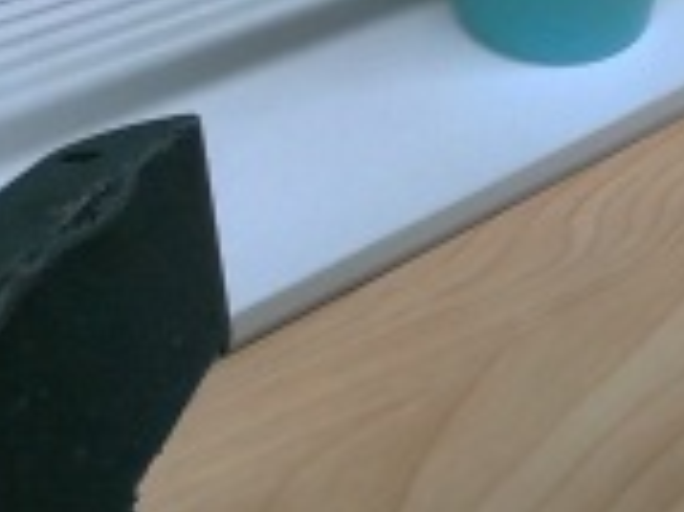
Prompt: Is the spot at pixel (346, 169) in excess of 63 cm from the lens?
Response: no

Prompt: Is the spot at pixel (21, 11) in excess of 22 cm from the lens?
Response: yes

Prompt: Is the spot at pixel (633, 55) in excess of 10 cm from the lens?
Response: yes

Prompt: Is the spot at pixel (662, 102) in excess of 22 cm from the lens?
Response: yes

Prompt: Is the spot at pixel (542, 342) in excess of 20 cm from the lens?
Response: yes

